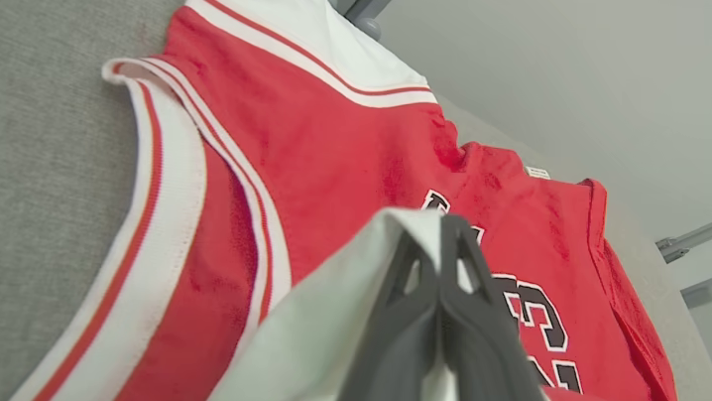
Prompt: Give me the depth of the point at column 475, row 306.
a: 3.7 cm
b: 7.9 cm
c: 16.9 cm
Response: b

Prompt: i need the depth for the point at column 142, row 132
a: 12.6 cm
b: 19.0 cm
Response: b

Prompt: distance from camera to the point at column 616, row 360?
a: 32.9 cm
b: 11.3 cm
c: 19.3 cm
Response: a

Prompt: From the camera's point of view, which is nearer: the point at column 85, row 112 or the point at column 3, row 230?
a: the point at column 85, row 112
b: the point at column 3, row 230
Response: b

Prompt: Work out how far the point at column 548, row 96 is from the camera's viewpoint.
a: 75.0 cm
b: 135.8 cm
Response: a

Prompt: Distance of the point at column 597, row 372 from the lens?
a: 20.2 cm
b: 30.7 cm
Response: b

